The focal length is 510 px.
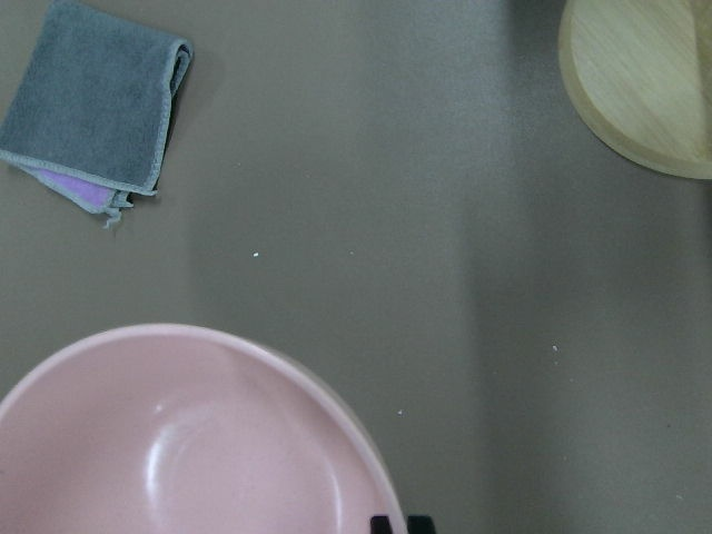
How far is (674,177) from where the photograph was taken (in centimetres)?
26.8

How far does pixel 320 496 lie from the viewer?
20.0 cm

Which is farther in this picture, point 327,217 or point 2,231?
point 2,231

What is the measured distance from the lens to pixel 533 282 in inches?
11.07

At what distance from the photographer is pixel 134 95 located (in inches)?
13.56

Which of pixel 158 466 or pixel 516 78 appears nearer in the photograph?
pixel 158 466

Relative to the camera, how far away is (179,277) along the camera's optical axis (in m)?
0.337

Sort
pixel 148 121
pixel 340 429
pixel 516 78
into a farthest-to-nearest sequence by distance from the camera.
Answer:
pixel 148 121 > pixel 516 78 > pixel 340 429

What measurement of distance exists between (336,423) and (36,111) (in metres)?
0.325

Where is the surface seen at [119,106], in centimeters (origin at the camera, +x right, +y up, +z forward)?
(-16.1, 10.8, 34.7)

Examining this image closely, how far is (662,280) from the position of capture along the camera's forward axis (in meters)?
0.265

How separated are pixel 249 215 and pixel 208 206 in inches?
1.19

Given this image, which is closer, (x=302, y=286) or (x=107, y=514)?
(x=107, y=514)

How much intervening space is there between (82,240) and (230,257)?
11.5 centimetres

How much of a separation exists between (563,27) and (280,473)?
26.9 centimetres

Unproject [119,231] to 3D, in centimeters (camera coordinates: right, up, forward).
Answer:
(-16.2, 2.3, 35.1)

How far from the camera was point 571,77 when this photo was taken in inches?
10.95

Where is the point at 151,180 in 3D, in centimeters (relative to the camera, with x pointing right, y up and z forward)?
(-13.7, 5.6, 34.3)

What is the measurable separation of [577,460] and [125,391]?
0.223 metres

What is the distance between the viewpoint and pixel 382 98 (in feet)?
1.021

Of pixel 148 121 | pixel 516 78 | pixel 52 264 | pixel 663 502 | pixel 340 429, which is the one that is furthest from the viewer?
pixel 52 264

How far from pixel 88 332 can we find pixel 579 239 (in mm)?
318

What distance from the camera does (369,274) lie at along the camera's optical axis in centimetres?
30.5
